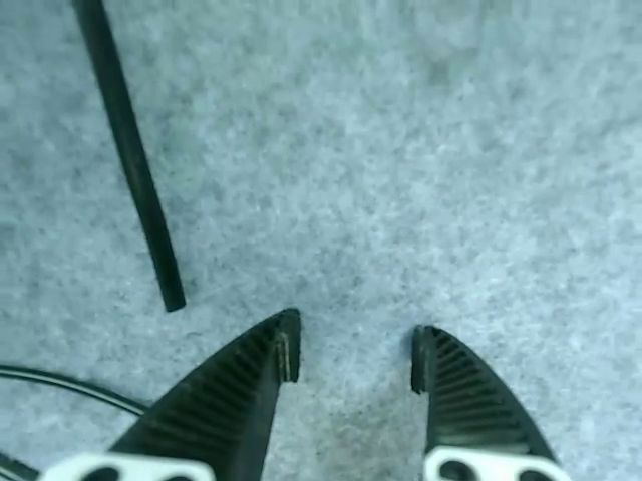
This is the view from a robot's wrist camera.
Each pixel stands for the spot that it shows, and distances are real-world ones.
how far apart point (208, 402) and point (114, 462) 2.1 centimeters
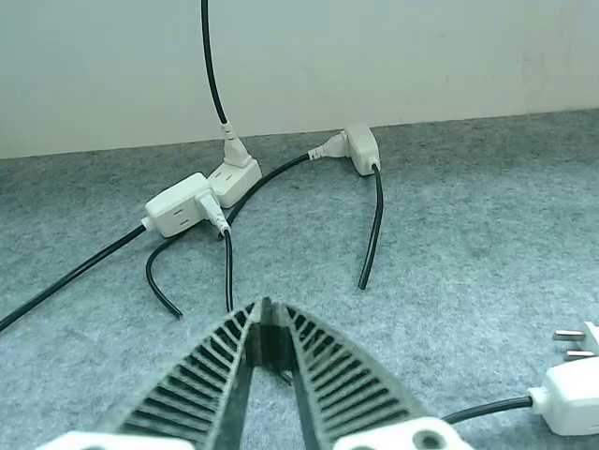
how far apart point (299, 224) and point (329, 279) 6.3 centimeters
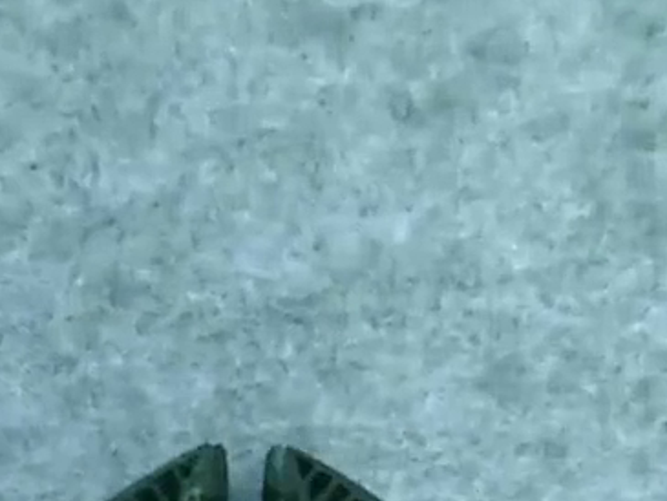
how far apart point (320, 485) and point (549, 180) 5.7 centimeters
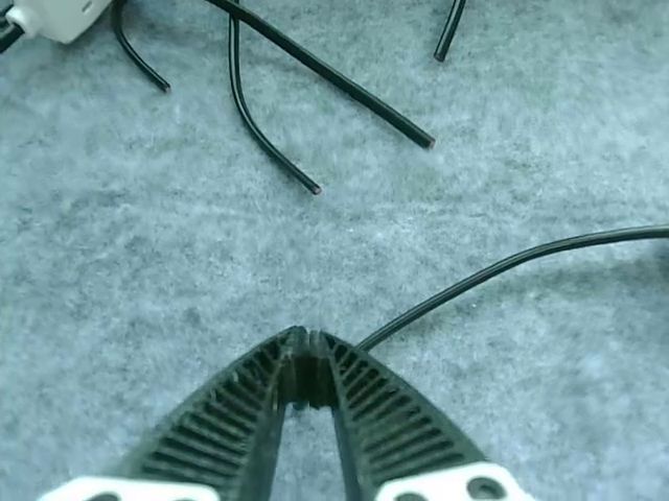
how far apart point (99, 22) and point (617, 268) 24.0 centimeters
